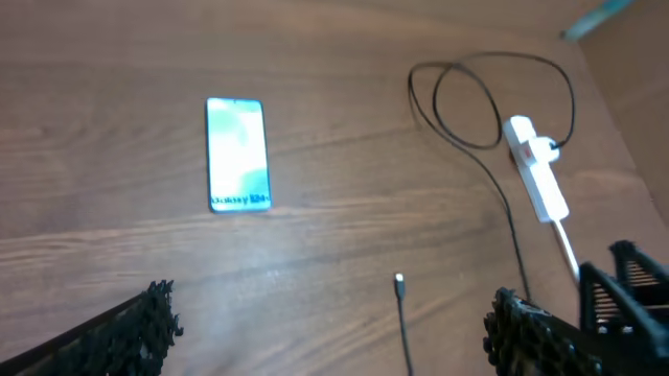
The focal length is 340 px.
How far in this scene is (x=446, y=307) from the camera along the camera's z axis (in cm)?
49.4

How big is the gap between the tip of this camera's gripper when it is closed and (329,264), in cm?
35.9

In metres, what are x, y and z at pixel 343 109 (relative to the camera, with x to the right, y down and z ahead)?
(0.013, -0.126, 0.537)

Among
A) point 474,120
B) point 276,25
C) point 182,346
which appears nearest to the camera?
point 182,346

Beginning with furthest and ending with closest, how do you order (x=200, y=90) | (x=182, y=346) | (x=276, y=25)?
(x=276, y=25)
(x=200, y=90)
(x=182, y=346)

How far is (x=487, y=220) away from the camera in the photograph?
57.8 cm

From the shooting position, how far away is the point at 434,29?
68.9cm

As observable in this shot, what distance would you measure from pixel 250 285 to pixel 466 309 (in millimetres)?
321

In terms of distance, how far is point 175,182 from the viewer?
1.337ft

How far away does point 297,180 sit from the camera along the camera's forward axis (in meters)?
0.47

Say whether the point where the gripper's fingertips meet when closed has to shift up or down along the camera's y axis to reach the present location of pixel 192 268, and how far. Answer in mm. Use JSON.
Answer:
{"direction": "down", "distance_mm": 58}

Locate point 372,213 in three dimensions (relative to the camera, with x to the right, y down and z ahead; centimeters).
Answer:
(5.4, 3.6, 49.7)

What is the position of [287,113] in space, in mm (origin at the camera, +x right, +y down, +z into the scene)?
(-69, -110, 497)

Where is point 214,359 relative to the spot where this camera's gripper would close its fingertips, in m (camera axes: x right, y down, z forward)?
(-0.129, 0.152, 0.269)

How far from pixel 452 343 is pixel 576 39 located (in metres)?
0.90

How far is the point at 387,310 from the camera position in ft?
1.50

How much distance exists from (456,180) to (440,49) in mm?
282

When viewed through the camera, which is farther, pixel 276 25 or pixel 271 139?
pixel 276 25

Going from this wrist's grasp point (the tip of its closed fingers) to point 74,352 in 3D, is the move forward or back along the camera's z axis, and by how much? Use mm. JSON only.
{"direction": "back", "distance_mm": 33}

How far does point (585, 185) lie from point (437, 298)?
0.48 metres

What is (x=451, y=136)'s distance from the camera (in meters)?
0.61

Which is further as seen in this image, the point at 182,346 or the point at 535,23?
the point at 535,23

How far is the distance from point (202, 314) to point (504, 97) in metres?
0.69

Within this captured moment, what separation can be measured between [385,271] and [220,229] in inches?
9.00

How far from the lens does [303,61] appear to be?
1.764 feet

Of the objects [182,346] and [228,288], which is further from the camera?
[228,288]

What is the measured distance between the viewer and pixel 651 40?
2.539 feet
